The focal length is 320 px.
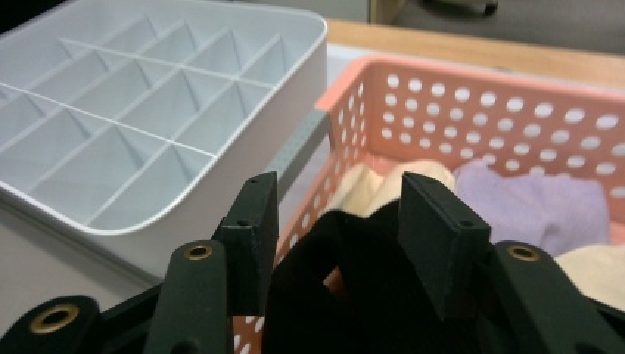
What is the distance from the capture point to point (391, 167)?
0.837ft

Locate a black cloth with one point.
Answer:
(347, 294)

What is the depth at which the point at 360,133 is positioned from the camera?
236mm

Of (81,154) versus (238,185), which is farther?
(81,154)

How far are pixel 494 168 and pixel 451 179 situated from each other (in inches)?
1.93

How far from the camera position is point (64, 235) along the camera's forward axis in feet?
0.811

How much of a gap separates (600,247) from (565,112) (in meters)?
0.075

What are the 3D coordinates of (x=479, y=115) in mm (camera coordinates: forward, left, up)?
(204, -108, 40)

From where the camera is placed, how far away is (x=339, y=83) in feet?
0.654

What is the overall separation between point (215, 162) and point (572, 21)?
1.892 meters

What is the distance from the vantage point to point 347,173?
21.6 cm

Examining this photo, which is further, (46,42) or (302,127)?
(46,42)

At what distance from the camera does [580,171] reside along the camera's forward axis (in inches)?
7.80

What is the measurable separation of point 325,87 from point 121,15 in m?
0.274

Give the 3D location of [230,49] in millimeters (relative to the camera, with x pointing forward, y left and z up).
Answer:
(332, 84, 134)

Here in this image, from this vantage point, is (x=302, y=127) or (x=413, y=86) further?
(x=413, y=86)

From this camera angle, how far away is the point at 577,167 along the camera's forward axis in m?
0.197

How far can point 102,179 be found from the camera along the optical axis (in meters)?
0.249
